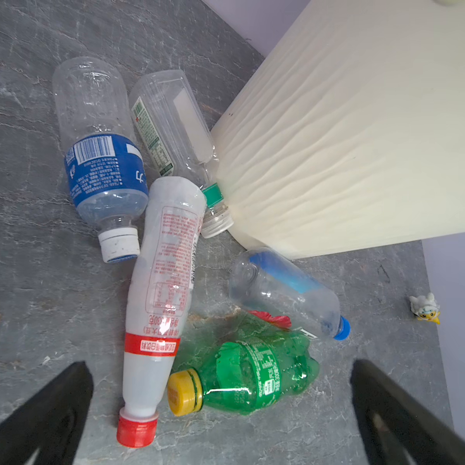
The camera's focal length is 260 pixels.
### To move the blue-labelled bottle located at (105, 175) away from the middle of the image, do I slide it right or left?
left

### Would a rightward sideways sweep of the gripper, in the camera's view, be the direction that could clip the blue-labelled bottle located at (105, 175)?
no

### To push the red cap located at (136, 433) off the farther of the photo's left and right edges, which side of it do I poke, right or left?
left

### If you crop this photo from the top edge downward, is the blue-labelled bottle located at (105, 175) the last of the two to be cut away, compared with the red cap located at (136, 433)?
no

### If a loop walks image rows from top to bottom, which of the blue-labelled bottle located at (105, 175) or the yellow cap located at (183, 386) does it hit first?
the blue-labelled bottle

